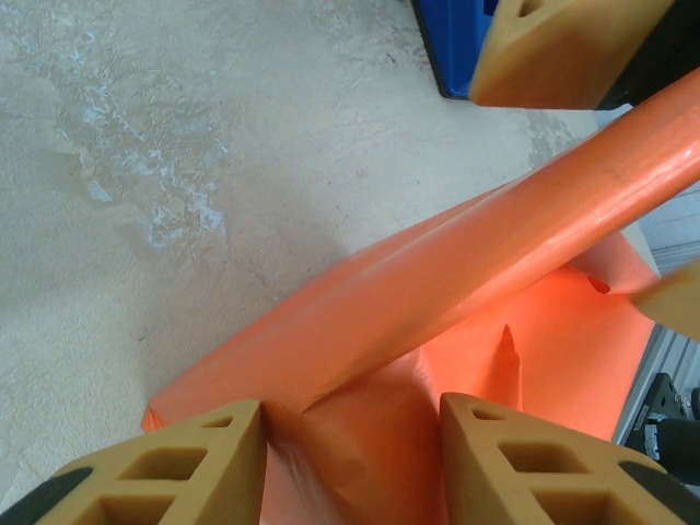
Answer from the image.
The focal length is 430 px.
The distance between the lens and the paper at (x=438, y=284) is 7.7 cm.
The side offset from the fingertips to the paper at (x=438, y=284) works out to 1.6 cm to the right.
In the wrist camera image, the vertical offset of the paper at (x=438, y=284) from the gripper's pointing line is 3.4 cm up.
